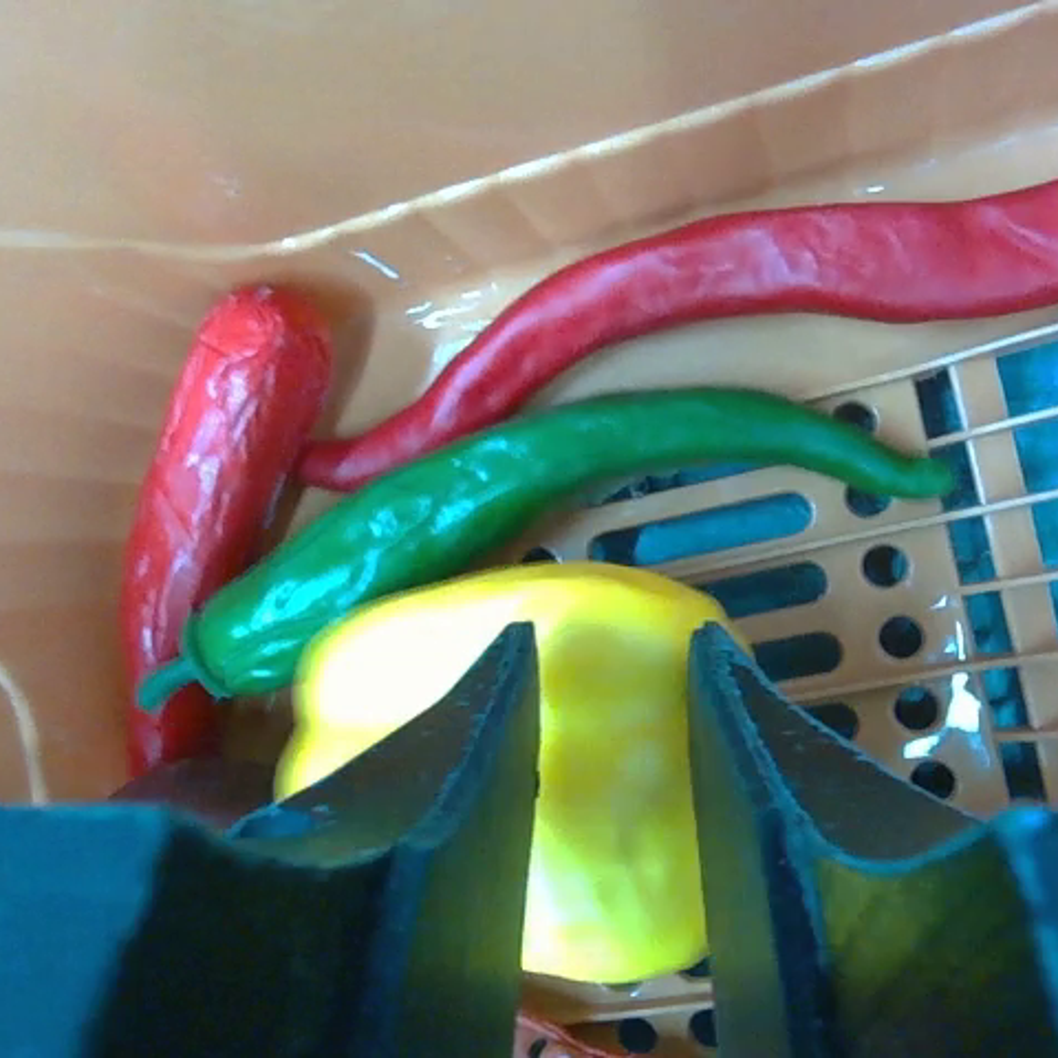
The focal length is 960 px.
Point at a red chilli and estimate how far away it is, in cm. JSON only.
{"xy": [254, 375], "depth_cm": 19.6}
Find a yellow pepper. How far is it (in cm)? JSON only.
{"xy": [611, 891], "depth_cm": 13.9}
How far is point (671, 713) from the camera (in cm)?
14.5
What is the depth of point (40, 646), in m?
0.209
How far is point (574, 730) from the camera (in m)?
0.144
